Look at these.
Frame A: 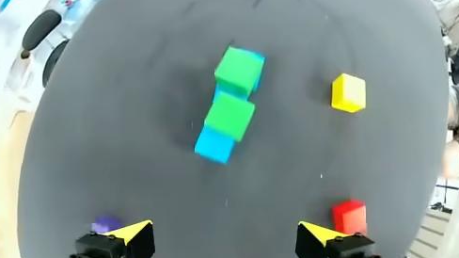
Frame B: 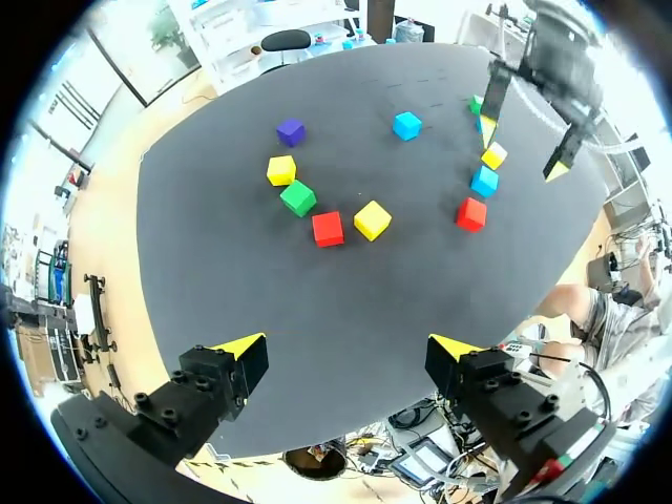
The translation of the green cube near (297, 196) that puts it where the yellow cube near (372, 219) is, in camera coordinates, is 8.6 cm right, 3.0 cm down and 1.0 cm back.
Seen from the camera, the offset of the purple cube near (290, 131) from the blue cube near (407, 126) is 16.9 cm left, 0.9 cm down and 0.3 cm forward.
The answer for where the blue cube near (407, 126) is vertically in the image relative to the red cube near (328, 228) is up.
